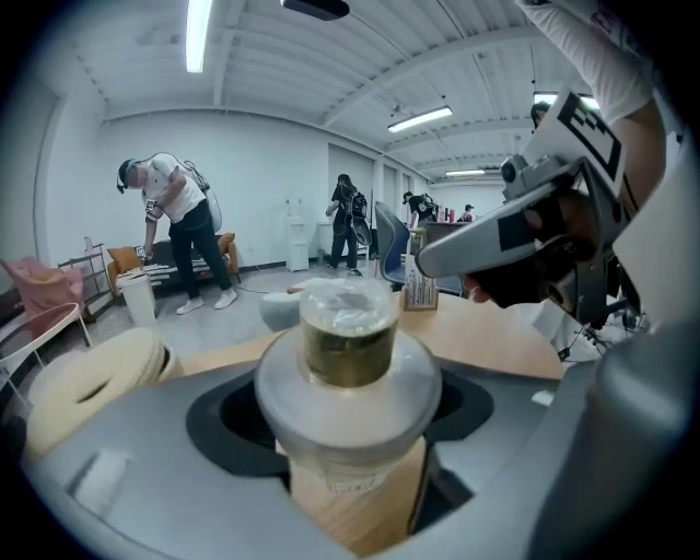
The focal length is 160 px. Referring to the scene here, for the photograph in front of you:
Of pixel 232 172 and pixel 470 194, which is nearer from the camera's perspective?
pixel 232 172

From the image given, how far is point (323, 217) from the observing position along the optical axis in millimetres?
3327

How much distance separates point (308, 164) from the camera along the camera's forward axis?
283.6 cm

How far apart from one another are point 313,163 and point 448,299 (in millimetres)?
3506

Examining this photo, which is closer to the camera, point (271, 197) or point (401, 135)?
point (271, 197)

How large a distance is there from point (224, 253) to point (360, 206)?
2.06 meters

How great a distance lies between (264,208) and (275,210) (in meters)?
0.20

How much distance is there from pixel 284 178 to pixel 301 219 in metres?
0.96

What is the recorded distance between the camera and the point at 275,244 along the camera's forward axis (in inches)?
110.39

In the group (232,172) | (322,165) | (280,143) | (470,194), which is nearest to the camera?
(232,172)

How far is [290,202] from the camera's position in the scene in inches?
93.78

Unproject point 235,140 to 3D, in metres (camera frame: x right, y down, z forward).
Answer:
(-1.816, -2.220, 1.891)

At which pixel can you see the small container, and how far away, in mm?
(348,339), 68 mm

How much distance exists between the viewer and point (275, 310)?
0.69 m

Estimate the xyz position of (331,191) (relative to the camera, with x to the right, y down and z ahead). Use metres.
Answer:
(-0.359, -1.916, 3.437)

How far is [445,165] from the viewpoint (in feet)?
13.83

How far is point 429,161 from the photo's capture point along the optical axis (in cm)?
447.2

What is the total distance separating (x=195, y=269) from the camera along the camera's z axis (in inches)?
60.11
